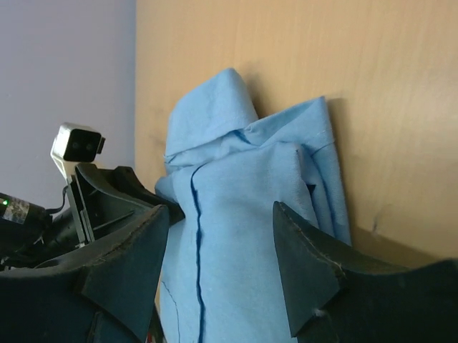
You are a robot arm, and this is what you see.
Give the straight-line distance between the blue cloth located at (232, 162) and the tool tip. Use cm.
About 3.3 centimetres
